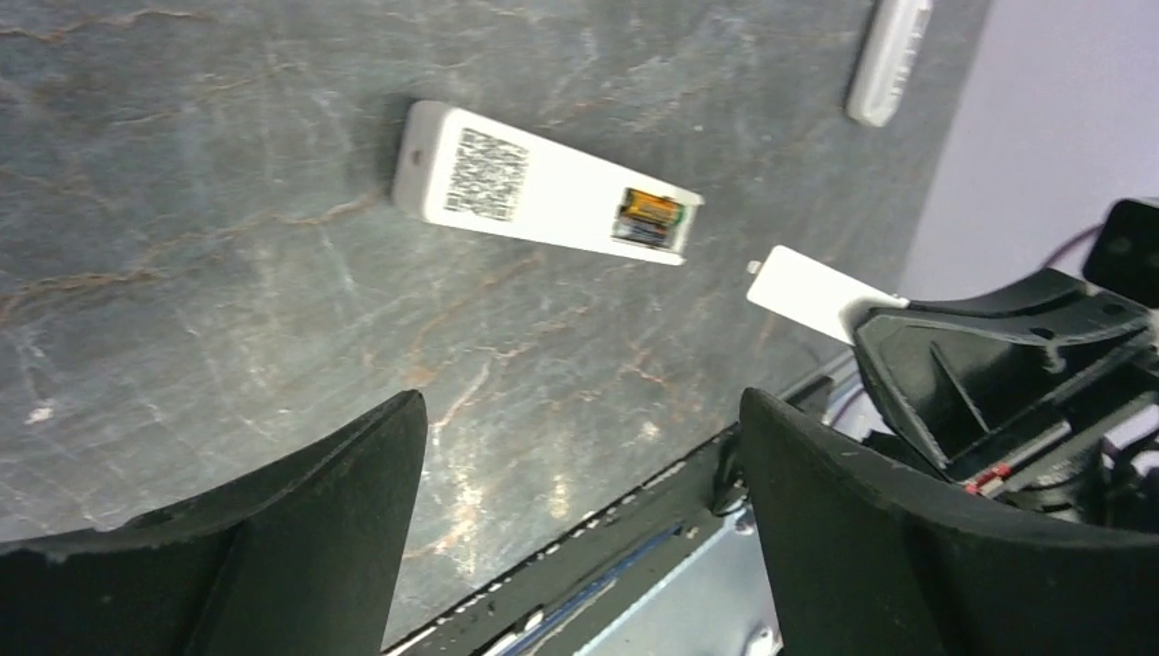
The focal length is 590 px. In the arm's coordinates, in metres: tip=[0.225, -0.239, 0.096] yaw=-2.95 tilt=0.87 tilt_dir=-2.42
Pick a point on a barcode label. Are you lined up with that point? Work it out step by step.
Barcode label: pixel (488, 174)
Going straight down, the gripper lands at: (399, 300)
Gap right in the picture ≈ 0.026 m
Gap up in the picture ≈ 0.043 m
Picture right, in the arm's axes = (cos(yaw), sin(yaw)) = (cos(-2.95), sin(-2.95)) = (-0.982, -0.190)
Picture up, in the arm's axes = (-sin(yaw), cos(yaw)) = (0.190, -0.982)
Move = gap right * picture right + gap up * picture up = 0.026 * (-0.982, -0.190) + 0.043 * (0.190, -0.982) = (-0.017, -0.047) m
Goal = tip + move = (0.225, -0.239) + (-0.017, -0.047) = (0.208, -0.286) m
Distance to move = sqrt((-0.017)^2 + (-0.047)^2) = 0.050 m
Lined up (within 0.02 m)? 0.050 >= 0.02, so no
